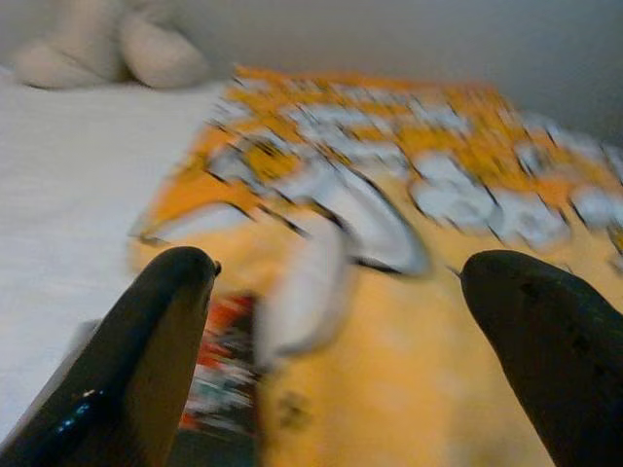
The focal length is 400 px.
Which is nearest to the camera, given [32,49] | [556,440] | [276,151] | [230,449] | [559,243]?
[556,440]

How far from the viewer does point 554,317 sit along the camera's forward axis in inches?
2.76

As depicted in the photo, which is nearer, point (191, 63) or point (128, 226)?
point (128, 226)

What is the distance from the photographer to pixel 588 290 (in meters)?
0.073

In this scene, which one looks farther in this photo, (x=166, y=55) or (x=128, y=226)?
(x=166, y=55)

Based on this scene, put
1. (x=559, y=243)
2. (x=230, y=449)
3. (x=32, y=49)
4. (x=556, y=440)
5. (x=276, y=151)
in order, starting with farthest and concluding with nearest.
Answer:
1. (x=32, y=49)
2. (x=276, y=151)
3. (x=559, y=243)
4. (x=230, y=449)
5. (x=556, y=440)

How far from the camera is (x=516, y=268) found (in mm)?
84

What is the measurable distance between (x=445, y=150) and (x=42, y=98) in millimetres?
885

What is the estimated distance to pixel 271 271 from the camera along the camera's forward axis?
30.0 cm

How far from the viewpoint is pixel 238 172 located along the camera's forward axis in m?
0.533

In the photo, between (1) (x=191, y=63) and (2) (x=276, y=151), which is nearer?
(2) (x=276, y=151)

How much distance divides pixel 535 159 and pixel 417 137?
0.191 m

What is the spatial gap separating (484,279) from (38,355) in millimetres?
324

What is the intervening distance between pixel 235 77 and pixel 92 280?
847mm

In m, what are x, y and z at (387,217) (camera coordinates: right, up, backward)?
(0.046, 0.008, -0.235)

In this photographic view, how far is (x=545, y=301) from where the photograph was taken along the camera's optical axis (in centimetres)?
7.3

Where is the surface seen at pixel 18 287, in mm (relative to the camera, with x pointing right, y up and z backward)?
(-264, -51, -360)

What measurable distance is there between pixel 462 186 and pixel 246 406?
40.7 centimetres

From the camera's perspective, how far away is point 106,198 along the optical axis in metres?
0.503

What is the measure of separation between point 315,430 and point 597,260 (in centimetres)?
33.5

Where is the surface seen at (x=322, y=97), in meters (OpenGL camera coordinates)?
(0.028, 0.307, -0.909)

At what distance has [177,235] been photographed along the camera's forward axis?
397mm

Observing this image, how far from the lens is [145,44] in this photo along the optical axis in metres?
0.978
